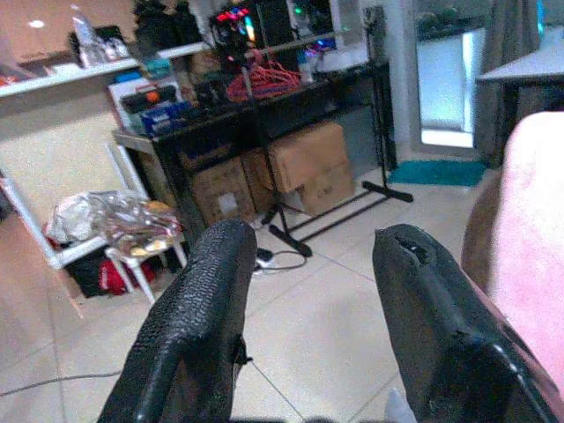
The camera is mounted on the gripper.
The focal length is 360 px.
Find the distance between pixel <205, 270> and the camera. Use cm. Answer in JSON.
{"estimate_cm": 6.9}

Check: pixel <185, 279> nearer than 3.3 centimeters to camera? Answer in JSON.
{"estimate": false}

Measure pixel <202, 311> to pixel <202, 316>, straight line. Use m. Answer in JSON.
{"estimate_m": 0.001}

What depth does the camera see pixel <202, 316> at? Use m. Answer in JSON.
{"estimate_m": 0.061}

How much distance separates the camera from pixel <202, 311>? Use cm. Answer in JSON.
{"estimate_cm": 6.1}

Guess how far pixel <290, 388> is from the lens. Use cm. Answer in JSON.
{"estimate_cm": 106.1}

